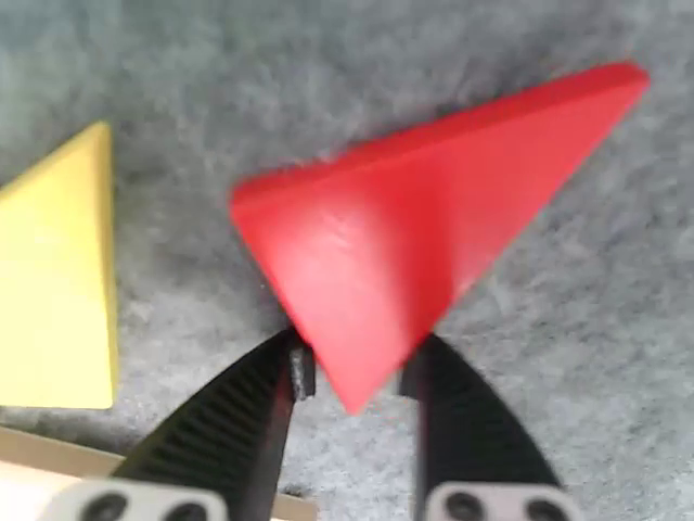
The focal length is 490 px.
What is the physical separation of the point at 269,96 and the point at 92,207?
36 mm

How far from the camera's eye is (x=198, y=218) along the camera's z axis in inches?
3.74

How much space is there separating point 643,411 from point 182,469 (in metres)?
0.143

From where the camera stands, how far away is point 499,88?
0.271 feet

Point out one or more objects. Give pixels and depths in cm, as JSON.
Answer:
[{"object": "red triangle", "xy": [424, 240], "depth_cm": 9.2}]

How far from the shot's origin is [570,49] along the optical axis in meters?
0.080

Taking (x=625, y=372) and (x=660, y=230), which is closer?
(x=660, y=230)

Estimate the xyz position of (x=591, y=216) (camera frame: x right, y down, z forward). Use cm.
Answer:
(5.2, -0.8, 10.4)

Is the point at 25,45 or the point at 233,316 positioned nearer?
the point at 25,45

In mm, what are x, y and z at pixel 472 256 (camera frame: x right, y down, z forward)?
(26, 0, 97)

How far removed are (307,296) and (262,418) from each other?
0.081 feet

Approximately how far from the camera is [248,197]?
87 millimetres

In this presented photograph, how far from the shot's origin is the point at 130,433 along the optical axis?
141 millimetres

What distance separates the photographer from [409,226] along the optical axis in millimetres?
90

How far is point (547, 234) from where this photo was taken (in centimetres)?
10.6

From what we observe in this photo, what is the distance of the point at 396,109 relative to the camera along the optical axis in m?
0.084

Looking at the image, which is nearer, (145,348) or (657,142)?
(657,142)

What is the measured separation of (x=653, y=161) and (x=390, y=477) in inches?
5.06
